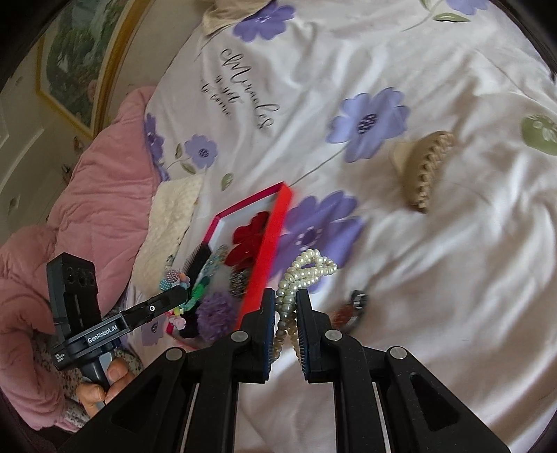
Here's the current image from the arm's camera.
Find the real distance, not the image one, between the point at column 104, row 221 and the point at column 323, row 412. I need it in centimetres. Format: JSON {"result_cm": 82.1}
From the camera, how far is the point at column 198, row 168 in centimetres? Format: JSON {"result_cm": 73.5}
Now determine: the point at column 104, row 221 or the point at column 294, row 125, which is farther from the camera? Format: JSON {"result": "point at column 104, row 221"}
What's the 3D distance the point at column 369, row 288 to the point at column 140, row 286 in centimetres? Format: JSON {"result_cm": 67.0}
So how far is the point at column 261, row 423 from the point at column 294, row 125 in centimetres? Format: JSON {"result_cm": 50.6}
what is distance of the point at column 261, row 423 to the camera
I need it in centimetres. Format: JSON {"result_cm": 15.3}
